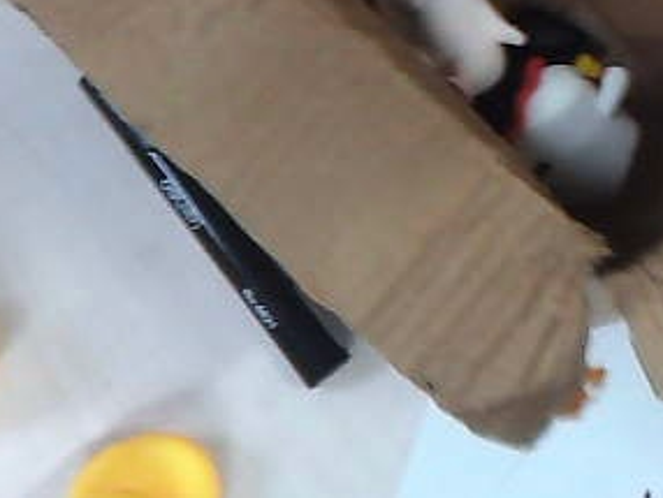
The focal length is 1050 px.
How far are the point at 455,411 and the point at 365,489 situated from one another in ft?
0.383

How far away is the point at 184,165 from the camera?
0.280m

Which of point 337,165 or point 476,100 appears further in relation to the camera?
point 476,100

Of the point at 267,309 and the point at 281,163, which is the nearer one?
the point at 281,163

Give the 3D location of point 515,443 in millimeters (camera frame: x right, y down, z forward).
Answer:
(44, 46, 253)

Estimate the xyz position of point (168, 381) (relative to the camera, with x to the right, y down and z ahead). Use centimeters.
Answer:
(-5.4, 4.4, 37.2)

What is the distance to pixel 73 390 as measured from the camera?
36.9 cm

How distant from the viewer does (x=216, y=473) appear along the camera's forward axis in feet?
1.138

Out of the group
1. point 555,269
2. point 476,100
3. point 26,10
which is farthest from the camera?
point 476,100

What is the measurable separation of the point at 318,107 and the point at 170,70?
1.56 inches

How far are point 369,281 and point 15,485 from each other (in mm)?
154

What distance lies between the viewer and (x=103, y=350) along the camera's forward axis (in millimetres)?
374

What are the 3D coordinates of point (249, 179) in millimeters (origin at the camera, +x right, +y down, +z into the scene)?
(-21, -18, 277)

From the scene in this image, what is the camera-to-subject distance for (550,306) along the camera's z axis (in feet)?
0.834

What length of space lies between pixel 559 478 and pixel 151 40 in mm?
208

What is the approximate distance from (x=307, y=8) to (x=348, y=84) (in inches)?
0.92

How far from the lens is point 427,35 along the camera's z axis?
359 millimetres

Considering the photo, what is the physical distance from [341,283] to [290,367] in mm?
110

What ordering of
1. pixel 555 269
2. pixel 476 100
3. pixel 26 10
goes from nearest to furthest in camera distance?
pixel 555 269 < pixel 26 10 < pixel 476 100

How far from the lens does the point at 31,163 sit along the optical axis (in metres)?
0.390

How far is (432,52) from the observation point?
359mm

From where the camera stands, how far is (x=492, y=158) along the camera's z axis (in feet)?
0.861

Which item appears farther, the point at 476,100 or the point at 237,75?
the point at 476,100
